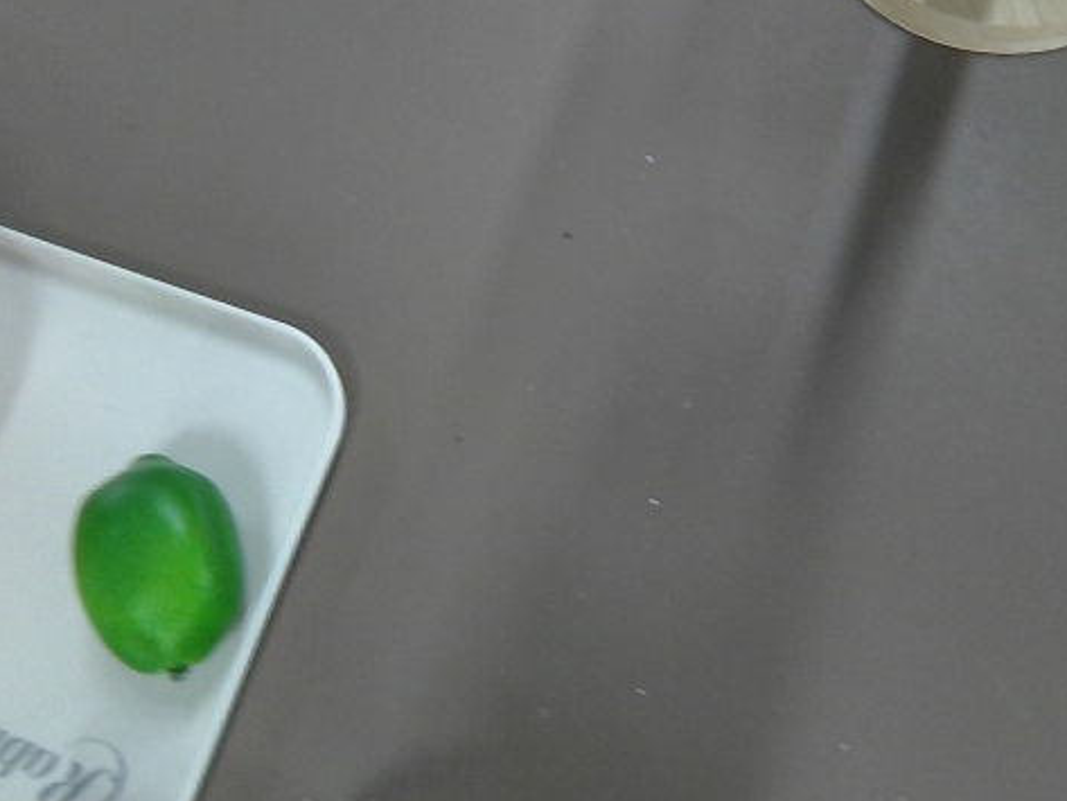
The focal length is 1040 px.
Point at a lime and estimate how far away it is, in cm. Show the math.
Location: (156, 540)
Endpoints: (105, 483), (213, 644)
Apparent size = sqrt((213 - 105)^2 + (644 - 483)^2) = 194 px
Actual size ≈ 6.3 cm
Distance from the camera = focal length * actual size / apparent size = 1040 * 6.3 / 194 = 33.8 cm
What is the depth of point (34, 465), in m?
0.39
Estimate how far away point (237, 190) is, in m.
0.41
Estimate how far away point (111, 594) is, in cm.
33.0
